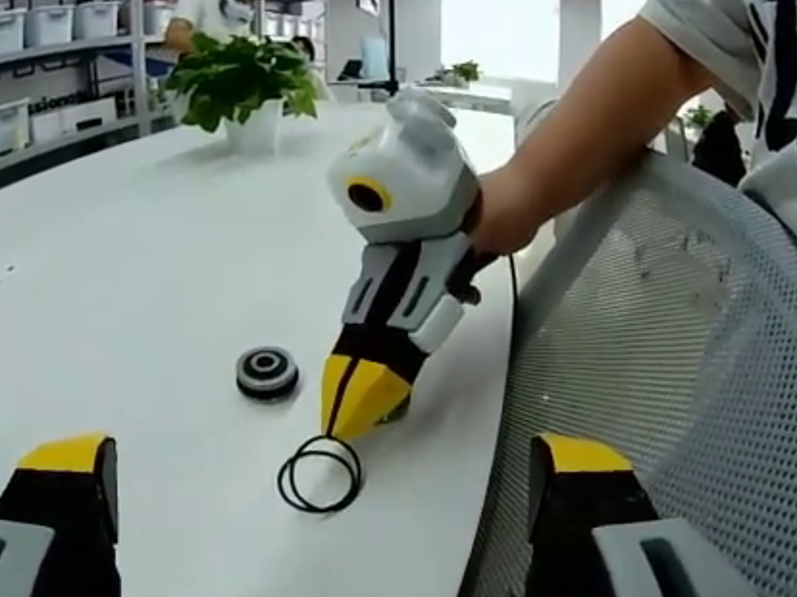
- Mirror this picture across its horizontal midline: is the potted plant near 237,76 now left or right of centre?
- Left.
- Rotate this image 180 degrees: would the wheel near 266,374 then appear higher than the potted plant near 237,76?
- Yes.
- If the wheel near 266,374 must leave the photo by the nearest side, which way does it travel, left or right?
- Left.
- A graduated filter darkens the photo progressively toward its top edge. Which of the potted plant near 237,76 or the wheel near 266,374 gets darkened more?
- The potted plant.
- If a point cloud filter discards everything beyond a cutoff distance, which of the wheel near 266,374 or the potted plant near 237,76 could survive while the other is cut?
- The wheel.
